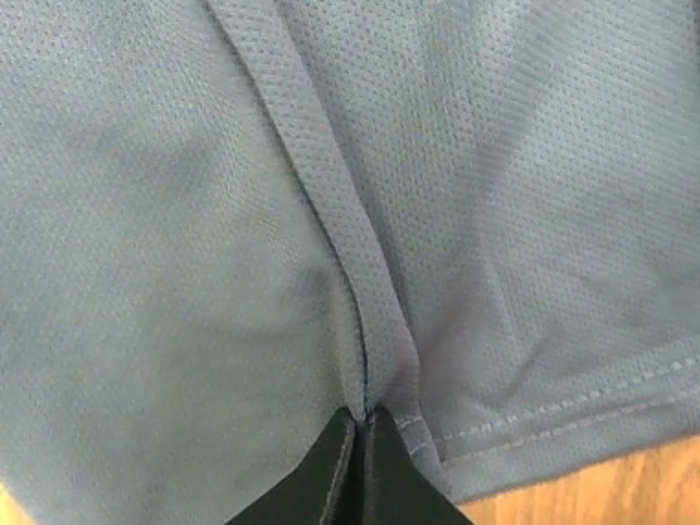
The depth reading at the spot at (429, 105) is 5.2 inches.
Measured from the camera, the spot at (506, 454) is 6.4 inches away.
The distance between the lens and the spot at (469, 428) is 6.3 inches.
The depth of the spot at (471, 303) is 5.8 inches.
